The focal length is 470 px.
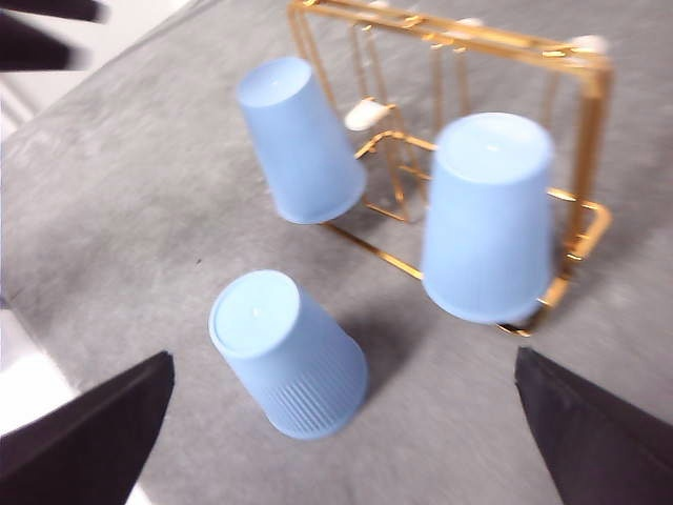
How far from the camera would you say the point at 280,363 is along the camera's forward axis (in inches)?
10.24

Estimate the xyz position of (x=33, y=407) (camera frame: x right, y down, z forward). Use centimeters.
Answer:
(-26.9, 13.5, 40.9)

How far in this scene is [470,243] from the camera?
0.834ft

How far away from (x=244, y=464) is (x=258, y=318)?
0.428ft

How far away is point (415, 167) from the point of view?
447 mm

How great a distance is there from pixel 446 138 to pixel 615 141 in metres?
0.233

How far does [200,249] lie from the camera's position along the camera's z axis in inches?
18.30

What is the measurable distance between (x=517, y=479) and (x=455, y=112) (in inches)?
13.42

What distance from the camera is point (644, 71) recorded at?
1.446ft

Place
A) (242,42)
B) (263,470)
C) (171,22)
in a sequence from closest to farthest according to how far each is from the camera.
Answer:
(263,470) < (242,42) < (171,22)

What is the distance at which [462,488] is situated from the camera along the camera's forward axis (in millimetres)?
285

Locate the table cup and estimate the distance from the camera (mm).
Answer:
(289, 352), 259 mm

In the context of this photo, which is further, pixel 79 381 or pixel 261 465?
pixel 79 381

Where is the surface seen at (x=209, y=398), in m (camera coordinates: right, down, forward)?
(-0.104, 0.114, 0.367)

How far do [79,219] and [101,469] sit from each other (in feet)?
1.742

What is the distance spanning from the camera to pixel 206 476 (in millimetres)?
332

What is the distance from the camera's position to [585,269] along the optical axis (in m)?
0.344

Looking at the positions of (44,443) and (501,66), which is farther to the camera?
(501,66)
